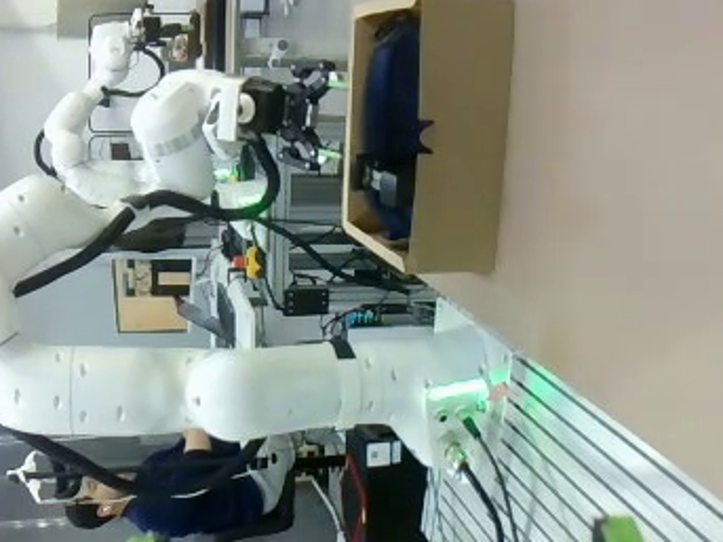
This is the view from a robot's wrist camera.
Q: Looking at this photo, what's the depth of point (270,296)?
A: 101.8 in
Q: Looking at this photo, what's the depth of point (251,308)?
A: 106.3 in
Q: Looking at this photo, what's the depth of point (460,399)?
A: 37.3 in
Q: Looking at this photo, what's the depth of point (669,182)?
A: 17.5 in
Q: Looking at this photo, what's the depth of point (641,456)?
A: 26.5 in
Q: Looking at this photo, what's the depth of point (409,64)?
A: 26.2 in
